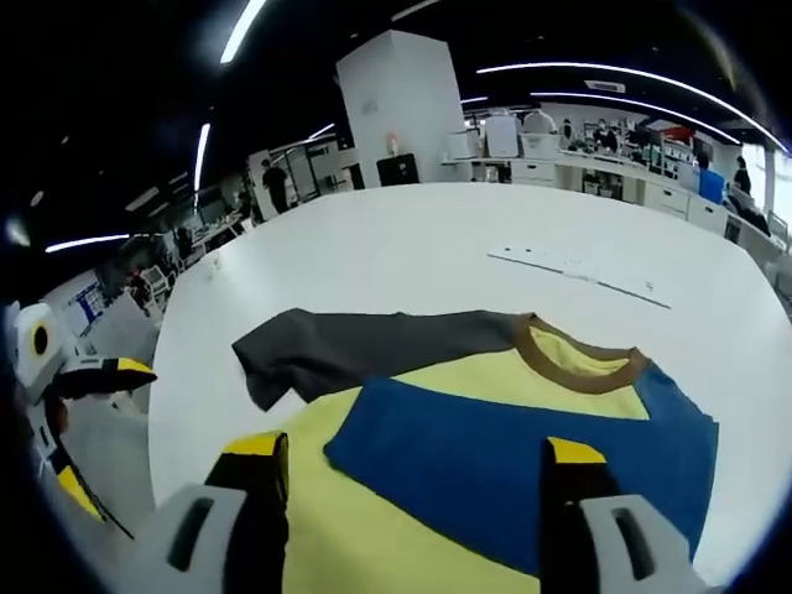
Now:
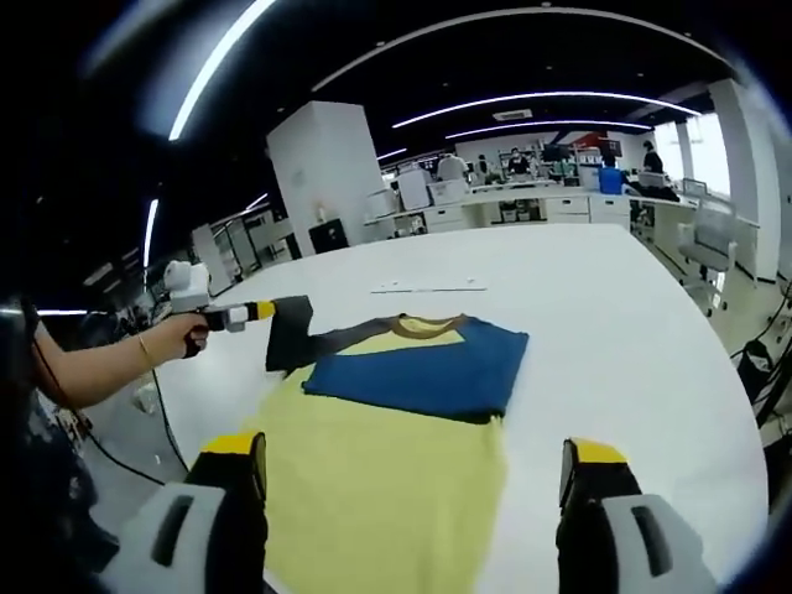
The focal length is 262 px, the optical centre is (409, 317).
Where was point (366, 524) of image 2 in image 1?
out of view
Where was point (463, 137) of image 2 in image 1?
[549, 98]
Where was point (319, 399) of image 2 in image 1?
[406, 525]
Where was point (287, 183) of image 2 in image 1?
[357, 112]
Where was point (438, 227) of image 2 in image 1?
[525, 182]
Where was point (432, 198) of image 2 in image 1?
[522, 150]
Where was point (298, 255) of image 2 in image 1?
[361, 186]
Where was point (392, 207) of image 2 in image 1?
[475, 151]
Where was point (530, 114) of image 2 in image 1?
[623, 90]
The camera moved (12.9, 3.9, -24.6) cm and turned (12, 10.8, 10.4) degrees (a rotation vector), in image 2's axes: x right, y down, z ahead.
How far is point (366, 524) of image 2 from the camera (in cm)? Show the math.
In image 1: out of view, so can't triangulate
Depth by eye ≈ 17.4 cm
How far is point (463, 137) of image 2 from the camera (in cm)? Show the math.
In image 1: (549, 98)
Lens distortion: too large to triangulate
Depth by eye ≈ 531.3 cm
